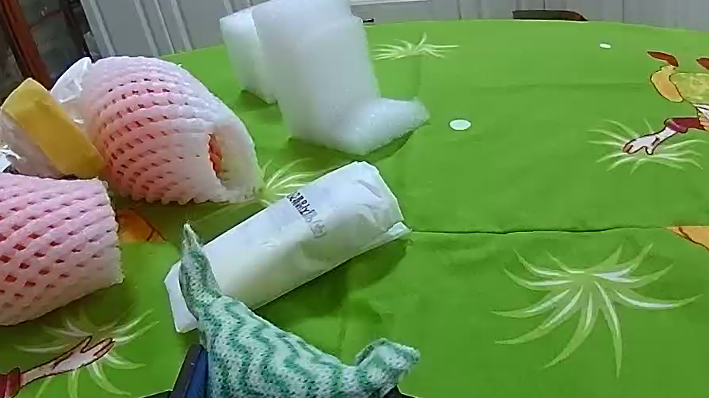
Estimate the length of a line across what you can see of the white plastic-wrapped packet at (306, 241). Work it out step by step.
True size ≈ 3.3 cm
Endpoints: (285, 197), (322, 273)
Size in the image = sqrt((322 - 285)^2 + (273 - 197)^2) = 85 px
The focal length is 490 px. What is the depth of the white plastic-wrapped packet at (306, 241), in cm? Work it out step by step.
Depth = focal length * true size / size in the image = 490 * 3.3 / 85 = 19.0 cm
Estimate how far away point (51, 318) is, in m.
0.220
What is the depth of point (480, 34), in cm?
36.1
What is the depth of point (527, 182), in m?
0.211
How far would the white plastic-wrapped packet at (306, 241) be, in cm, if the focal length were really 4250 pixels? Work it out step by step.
Depth = focal length * true size / size in the image = 4250 * 3.3 / 85 = 165.0 cm
